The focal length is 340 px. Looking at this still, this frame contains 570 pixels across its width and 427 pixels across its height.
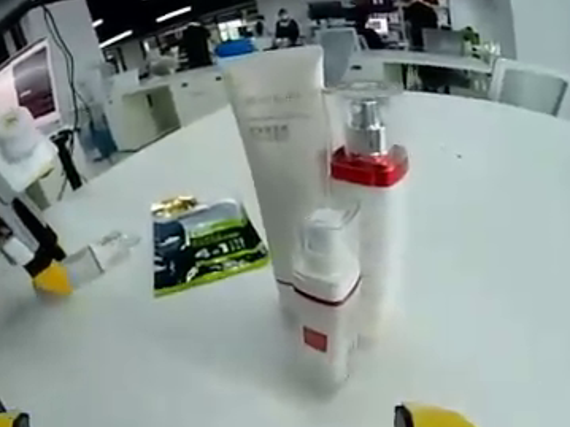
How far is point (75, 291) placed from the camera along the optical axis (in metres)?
0.32

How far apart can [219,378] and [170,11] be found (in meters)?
5.77

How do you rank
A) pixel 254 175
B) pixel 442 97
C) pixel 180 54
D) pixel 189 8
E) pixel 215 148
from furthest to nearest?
pixel 189 8 > pixel 180 54 > pixel 442 97 > pixel 215 148 > pixel 254 175

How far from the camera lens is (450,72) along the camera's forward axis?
270.6 cm

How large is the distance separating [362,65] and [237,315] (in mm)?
2262

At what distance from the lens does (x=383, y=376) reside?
19.8 centimetres

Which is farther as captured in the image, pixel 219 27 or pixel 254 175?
pixel 219 27

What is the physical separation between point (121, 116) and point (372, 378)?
3.86 m

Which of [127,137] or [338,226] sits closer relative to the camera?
[338,226]

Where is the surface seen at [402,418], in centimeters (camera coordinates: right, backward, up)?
(4.2, -9.0, -6.3)

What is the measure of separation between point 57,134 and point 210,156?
363 mm

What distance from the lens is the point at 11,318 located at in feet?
0.93

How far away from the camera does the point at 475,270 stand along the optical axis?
0.28 metres

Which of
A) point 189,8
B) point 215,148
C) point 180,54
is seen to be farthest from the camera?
point 189,8

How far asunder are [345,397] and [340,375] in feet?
0.06

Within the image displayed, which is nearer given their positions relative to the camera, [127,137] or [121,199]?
[121,199]

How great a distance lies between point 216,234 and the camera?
14.58 inches

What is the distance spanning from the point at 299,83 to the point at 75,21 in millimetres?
4983

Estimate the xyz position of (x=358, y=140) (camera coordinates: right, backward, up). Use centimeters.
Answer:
(3.8, -16.9, 3.8)

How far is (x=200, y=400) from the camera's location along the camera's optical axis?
194 mm

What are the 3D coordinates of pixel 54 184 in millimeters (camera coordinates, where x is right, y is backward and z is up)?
(-1499, -1861, 247)

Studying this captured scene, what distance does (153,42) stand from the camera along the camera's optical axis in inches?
184.47

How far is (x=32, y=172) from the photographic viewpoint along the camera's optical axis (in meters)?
0.25
